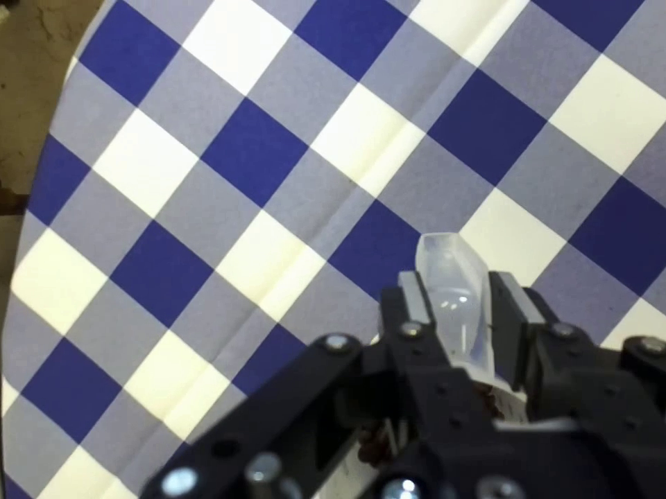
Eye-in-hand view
The distance between the lens and pixel column 456, row 312 is seventeen centimetres.
Looking at pixel column 371, row 188 and pixel column 389, row 300, what sits nearer the lens is pixel column 389, row 300.
From the lens, pixel column 96, row 49 is about twenty-eight centimetres away.
Measured in 3D, the distance from pixel column 371, row 188 to pixel column 96, row 49 is sixteen centimetres.
The camera sees pixel column 283, row 256 at a depth of twenty-six centimetres.
The camera sees pixel column 279, row 50 at a depth of twenty-six centimetres.
Measured point to point, pixel column 255, row 156 and pixel column 389, row 300 are fourteen centimetres apart.
In camera coordinates, pixel column 255, row 156 has a depth of twenty-six centimetres.
